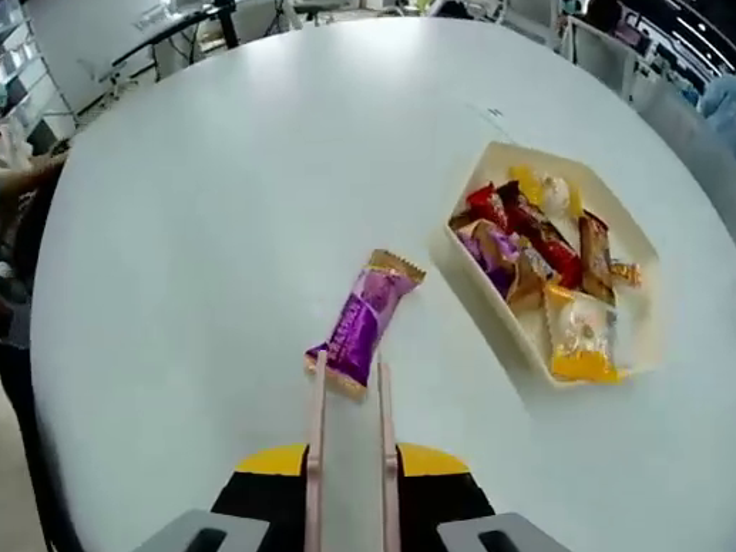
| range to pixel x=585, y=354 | 5 inches |
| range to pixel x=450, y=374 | 7 inches |
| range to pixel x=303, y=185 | 9 inches |
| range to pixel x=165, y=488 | 5 inches |
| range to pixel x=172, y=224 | 9 inches |
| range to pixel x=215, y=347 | 7 inches |
